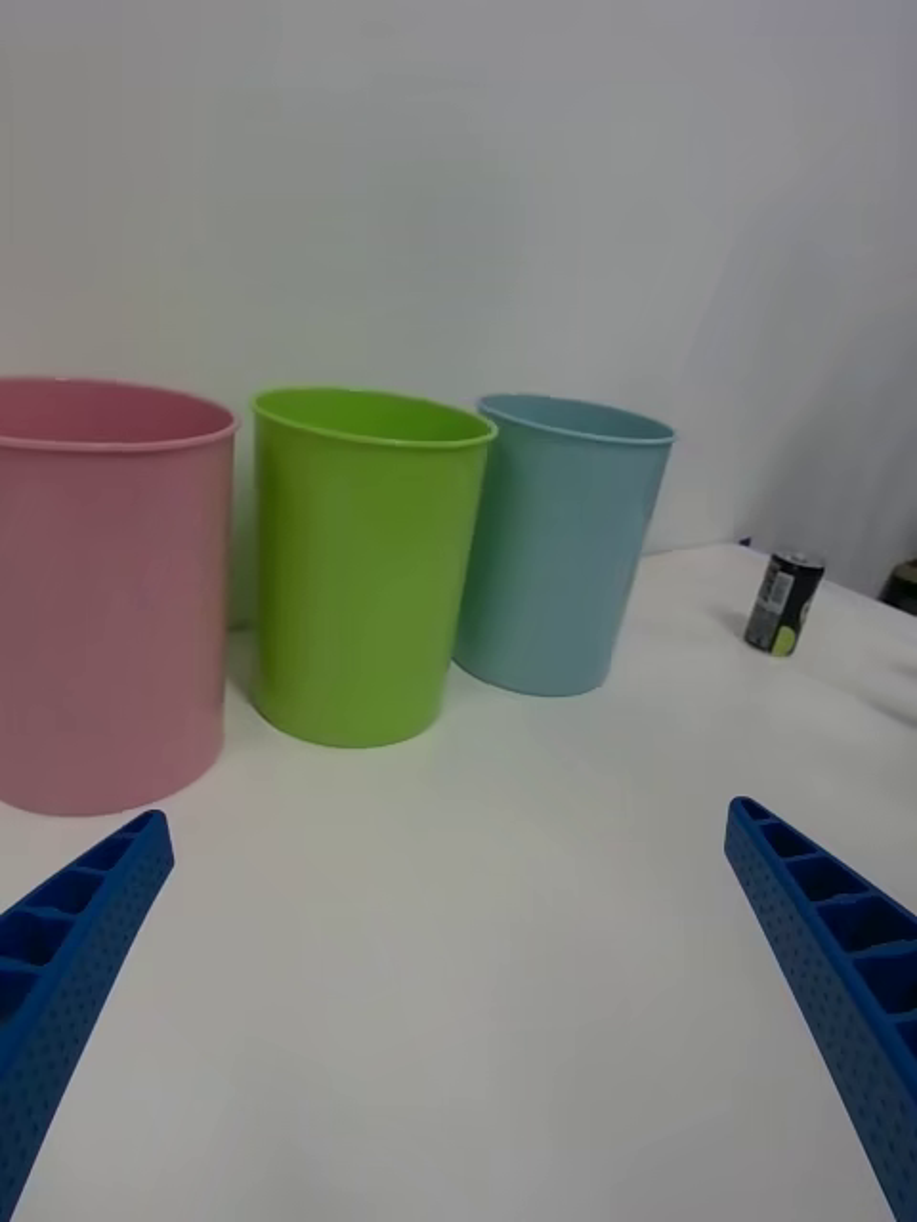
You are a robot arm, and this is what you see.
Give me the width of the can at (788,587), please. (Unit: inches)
1.9 in
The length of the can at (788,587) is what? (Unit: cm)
10.1 cm
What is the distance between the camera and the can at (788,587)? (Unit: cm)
71.8 cm
